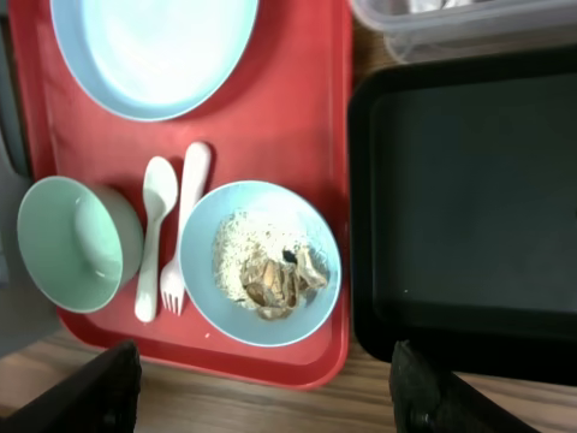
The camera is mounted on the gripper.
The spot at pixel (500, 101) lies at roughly 9.6 in from the camera.
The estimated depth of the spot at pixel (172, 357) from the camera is 14.0 in.
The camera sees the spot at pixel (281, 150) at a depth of 11.6 in.
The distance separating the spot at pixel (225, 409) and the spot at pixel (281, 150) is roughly 9.7 in.
